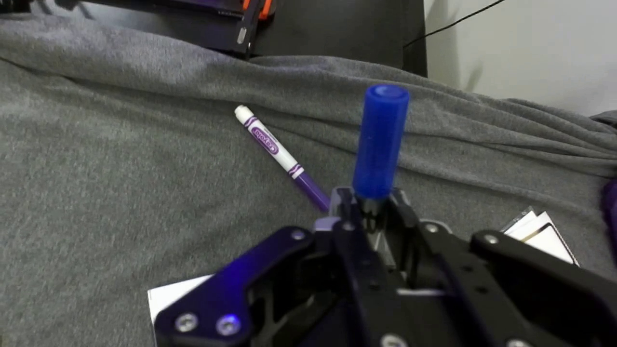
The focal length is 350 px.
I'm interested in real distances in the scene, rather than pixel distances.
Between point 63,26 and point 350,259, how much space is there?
36.7 cm

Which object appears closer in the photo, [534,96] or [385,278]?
[385,278]

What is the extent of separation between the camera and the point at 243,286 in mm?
94

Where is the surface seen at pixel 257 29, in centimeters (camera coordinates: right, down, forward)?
(-5.7, -16.4, 39.5)

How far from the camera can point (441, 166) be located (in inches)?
15.55

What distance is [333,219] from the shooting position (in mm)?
138

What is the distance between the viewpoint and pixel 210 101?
35.9 centimetres

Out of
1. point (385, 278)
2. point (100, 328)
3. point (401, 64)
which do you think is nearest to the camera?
point (385, 278)

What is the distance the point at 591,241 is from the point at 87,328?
0.529 m

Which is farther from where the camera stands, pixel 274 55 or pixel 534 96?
pixel 534 96

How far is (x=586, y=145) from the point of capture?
1.393ft

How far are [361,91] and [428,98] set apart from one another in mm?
88

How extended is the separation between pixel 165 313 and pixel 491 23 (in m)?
0.936

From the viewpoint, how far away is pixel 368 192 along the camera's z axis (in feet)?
0.531

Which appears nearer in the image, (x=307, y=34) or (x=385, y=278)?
(x=385, y=278)

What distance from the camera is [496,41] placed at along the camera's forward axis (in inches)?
31.63

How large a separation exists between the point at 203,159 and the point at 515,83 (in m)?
0.730

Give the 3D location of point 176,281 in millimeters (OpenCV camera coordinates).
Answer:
(-118, 94, 315)

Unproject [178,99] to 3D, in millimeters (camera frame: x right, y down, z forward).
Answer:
(-130, -76, 354)

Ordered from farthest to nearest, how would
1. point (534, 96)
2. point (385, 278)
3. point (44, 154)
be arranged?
point (534, 96), point (44, 154), point (385, 278)

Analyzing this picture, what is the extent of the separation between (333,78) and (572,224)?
32.6 cm

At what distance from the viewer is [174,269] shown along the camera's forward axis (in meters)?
0.318

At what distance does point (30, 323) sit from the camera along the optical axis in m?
0.286
